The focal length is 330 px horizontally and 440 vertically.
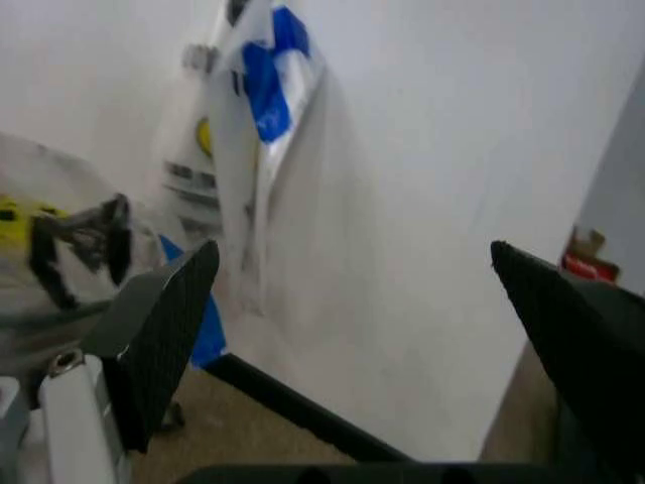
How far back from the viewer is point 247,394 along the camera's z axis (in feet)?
2.119

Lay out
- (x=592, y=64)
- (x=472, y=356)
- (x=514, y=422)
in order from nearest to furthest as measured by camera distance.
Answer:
(x=592, y=64)
(x=472, y=356)
(x=514, y=422)

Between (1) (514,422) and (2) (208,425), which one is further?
(1) (514,422)

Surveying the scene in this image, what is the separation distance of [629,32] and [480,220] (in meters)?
0.226

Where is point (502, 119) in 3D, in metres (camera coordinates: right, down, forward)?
(0.248, -0.125, 0.439)

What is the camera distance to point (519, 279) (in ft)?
0.353

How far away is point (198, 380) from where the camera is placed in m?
0.643

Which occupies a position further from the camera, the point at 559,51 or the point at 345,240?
the point at 345,240

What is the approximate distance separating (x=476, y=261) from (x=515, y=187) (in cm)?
9.4

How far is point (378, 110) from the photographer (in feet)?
1.593

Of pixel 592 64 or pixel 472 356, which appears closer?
pixel 592 64

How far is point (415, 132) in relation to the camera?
0.475m

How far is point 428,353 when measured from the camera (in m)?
0.529

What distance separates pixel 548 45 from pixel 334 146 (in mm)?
296

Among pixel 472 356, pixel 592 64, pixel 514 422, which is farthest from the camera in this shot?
pixel 514 422

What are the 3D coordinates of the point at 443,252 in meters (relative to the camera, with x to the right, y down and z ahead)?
(0.189, 0.011, 0.494)

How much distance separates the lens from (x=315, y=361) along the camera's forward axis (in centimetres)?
59.4

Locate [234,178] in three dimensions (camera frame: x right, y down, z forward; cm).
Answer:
(-12.0, -6.8, 46.4)

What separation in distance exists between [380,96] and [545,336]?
42.6 cm

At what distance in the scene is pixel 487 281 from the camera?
0.482 m

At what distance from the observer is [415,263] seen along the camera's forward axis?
0.509 meters

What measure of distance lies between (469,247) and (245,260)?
332mm

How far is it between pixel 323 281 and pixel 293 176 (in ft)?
0.464
